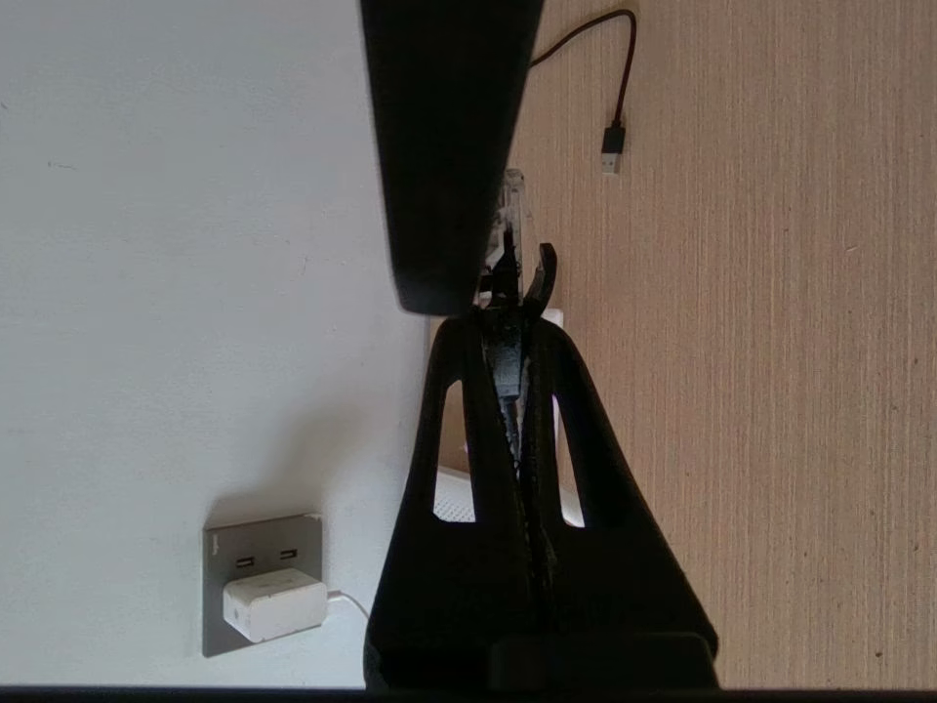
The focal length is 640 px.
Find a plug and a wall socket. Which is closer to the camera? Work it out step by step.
Plug: pixel (613, 138), depth ≈ 38.3 cm
Wall socket: pixel (257, 548), depth ≈ 43.3 cm
Compare the depths: 38.3 < 43.3
Closer to the camera: plug
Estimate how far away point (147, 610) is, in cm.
40.5
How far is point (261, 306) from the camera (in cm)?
44.4
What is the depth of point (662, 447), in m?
0.363
